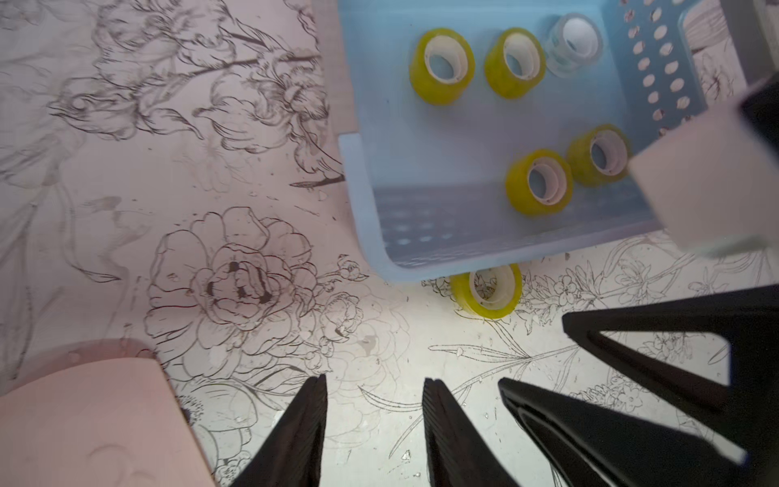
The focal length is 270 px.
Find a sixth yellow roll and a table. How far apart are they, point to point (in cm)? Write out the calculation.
Sixth yellow roll: pixel (484, 311), depth ≈ 19.0 cm
Table: pixel (126, 253), depth ≈ 17.3 cm
Difference across the image ≈ 23.7 cm
Depth difference = 19.0 − 17.3 = 1.7 cm
Total distance = √(difference across the image² + depth difference²) = √(23.7² + 1.7²) = 23.8 cm
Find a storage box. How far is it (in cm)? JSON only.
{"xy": [363, 211], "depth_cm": 11.7}
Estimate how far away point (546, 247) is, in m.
0.131
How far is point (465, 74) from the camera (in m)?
0.208
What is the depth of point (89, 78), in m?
0.182
